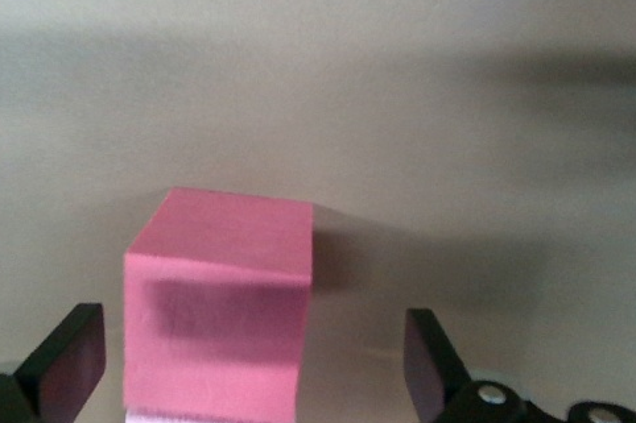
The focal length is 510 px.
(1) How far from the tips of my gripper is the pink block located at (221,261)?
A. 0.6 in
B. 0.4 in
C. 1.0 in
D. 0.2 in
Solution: C. 1.0 in
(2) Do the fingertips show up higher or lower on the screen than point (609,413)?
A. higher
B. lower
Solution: A. higher
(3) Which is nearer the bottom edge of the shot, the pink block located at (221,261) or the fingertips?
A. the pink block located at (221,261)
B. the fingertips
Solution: B. the fingertips
